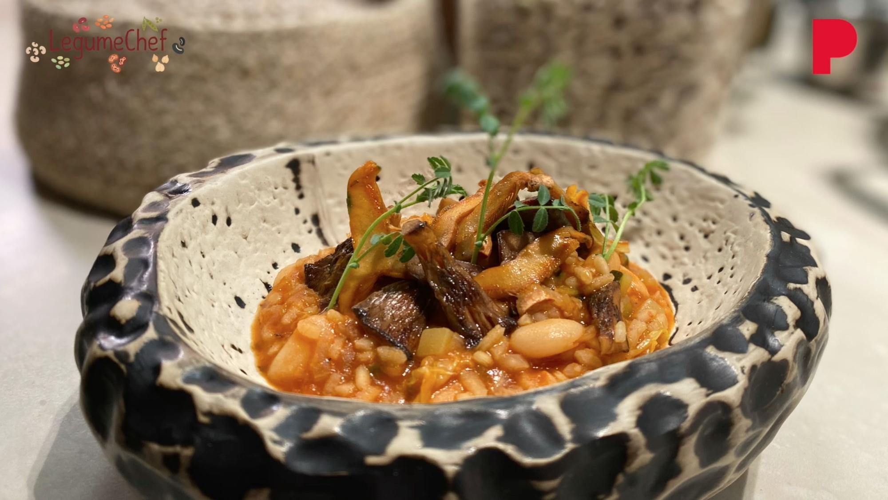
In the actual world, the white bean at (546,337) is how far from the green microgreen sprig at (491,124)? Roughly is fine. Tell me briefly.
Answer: Roughly 0.06m.
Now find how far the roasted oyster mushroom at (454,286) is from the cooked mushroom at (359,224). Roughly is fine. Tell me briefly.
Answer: Roughly 0.03m in a straight line.
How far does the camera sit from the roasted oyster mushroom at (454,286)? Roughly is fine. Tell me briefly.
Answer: 0.22m from the camera.
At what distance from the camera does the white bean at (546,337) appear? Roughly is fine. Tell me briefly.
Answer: About 0.21m.
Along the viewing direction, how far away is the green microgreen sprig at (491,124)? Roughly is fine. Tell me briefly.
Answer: Somewhere near 0.24m.
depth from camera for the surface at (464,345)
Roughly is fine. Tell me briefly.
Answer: 0.22m, roughly.
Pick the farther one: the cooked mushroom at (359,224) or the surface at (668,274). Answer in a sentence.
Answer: The farther one is the surface at (668,274).
